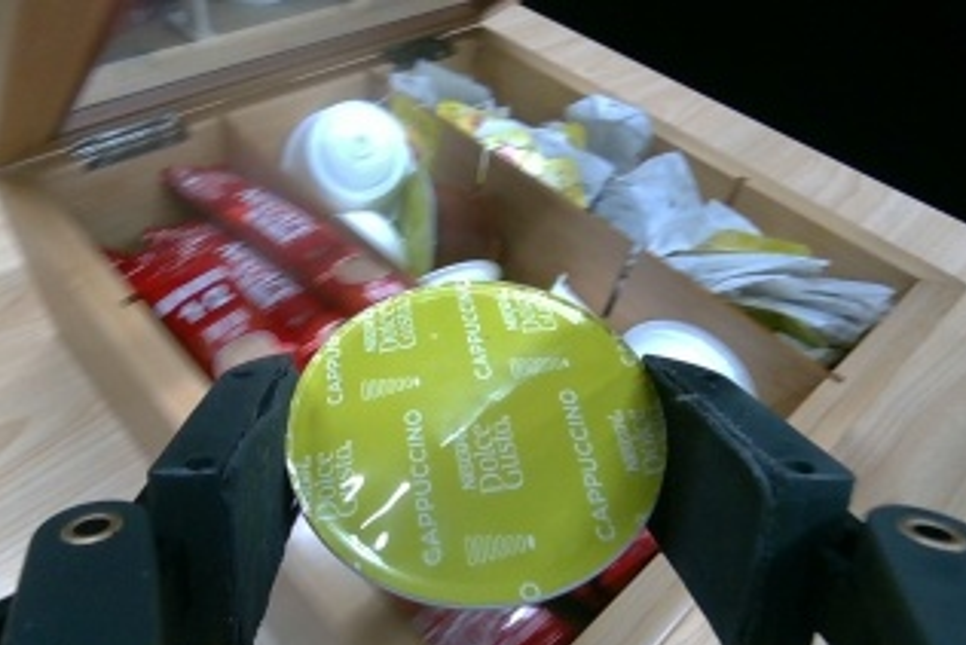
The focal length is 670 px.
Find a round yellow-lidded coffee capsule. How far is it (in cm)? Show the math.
Position in the image: (478, 429)
Edges: (288, 444), (664, 444)
Size in pixels = 664 − 288 = 376 px
Physical size ≈ 4.6 cm
Distance = focal length × physical size / size in pixels = 670 × 4.6 / 376 = 8.2 cm
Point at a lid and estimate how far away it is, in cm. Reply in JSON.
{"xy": [74, 62], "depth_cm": 17.5}
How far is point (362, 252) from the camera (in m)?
0.197
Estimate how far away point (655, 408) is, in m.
0.085
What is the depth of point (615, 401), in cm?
8.3
